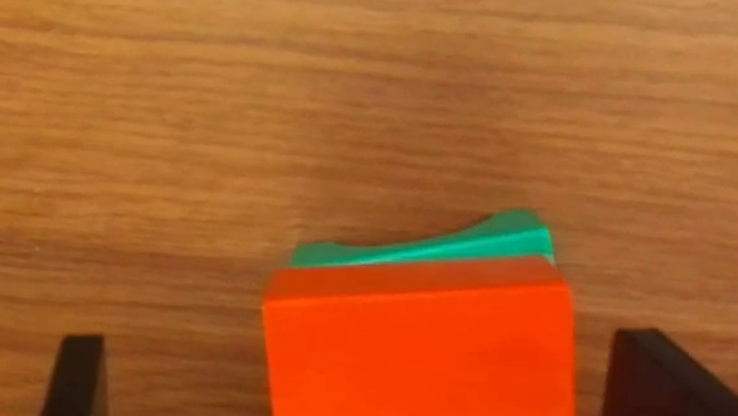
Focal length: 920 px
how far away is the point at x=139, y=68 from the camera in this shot Close to 0.252 metres.
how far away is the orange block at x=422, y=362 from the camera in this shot Close to 0.195 metres.
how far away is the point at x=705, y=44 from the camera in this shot Close to 0.247 metres.
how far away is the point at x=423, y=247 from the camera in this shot Close to 0.245 metres.
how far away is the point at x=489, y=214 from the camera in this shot Close to 0.257 metres.
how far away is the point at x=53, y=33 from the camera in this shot Close to 0.252 metres.
